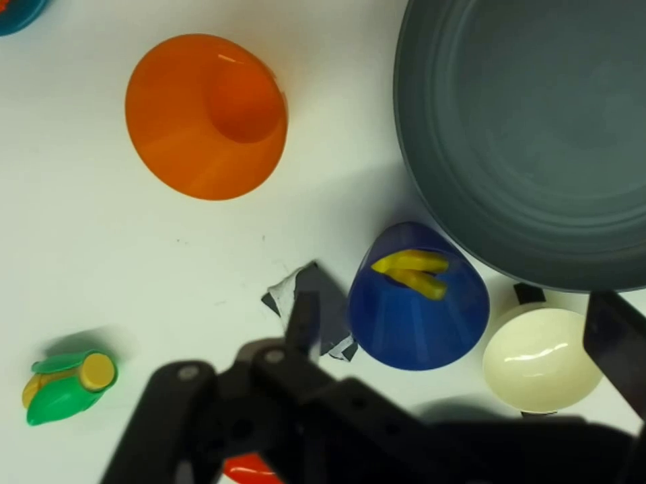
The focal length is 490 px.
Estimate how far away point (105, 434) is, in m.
0.41
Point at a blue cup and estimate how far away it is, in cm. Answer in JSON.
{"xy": [419, 329], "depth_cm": 30.6}
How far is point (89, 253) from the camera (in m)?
0.35
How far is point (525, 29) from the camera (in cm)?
28.4
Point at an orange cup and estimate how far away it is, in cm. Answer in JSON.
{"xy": [191, 142], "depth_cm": 28.8}
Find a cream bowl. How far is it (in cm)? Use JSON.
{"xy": [541, 364], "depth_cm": 35.4}
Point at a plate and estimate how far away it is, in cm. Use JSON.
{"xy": [561, 148], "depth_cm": 30.9}
